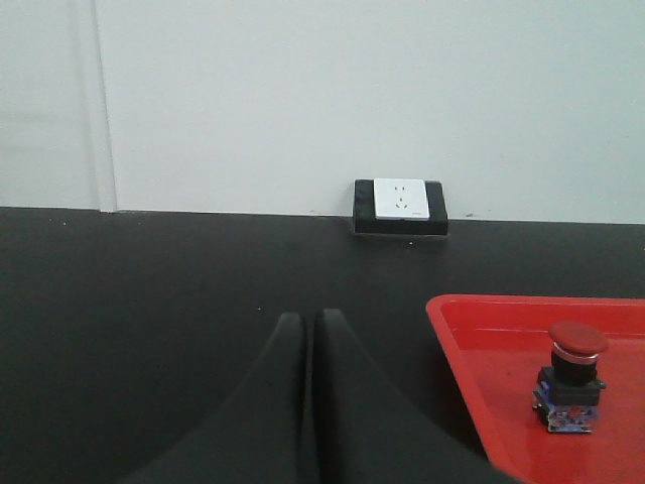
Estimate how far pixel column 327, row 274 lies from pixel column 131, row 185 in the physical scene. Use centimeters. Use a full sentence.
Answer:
Taking depth into account, pixel column 131, row 185 and pixel column 327, row 274 are 43.1 centimetres apart.
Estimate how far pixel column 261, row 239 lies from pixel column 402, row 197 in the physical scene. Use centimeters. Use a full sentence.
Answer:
Taking depth into account, pixel column 402, row 197 and pixel column 261, row 239 are 24.0 centimetres apart.
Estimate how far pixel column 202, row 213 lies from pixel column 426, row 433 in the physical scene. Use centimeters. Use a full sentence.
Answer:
Taking depth into account, pixel column 426, row 433 and pixel column 202, row 213 are 84.3 centimetres apart.
